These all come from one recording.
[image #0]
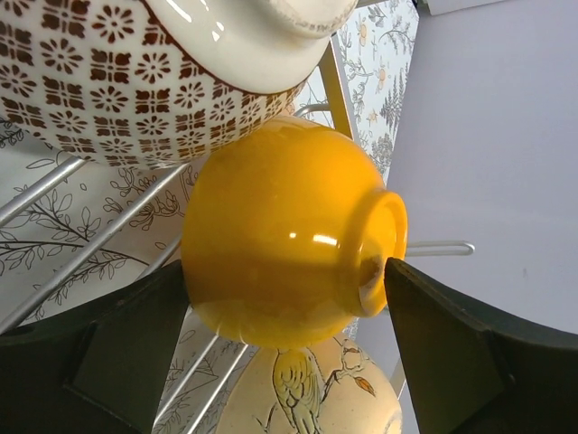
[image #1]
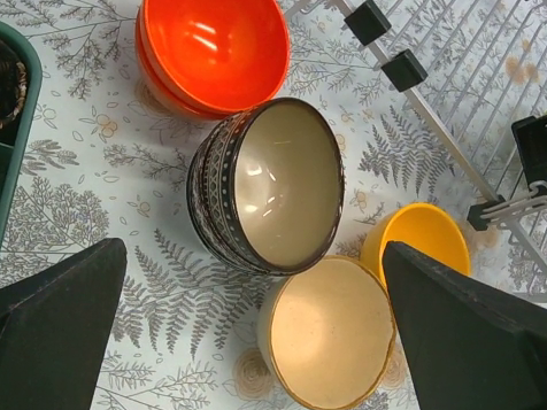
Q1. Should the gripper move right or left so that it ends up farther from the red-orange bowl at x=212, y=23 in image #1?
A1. Right.

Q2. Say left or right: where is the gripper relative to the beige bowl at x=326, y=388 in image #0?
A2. Left.

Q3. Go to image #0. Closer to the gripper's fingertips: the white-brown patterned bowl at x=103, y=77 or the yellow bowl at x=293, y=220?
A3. The yellow bowl.

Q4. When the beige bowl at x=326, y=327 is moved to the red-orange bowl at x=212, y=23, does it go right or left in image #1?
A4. Left.

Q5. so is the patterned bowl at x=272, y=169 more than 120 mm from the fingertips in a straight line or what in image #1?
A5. Yes.

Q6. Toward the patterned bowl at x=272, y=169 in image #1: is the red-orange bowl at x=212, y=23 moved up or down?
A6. Down.

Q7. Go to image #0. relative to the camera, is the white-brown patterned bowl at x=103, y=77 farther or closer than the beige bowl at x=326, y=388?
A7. Closer.

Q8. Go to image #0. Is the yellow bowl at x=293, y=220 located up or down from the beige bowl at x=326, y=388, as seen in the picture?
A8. Up.

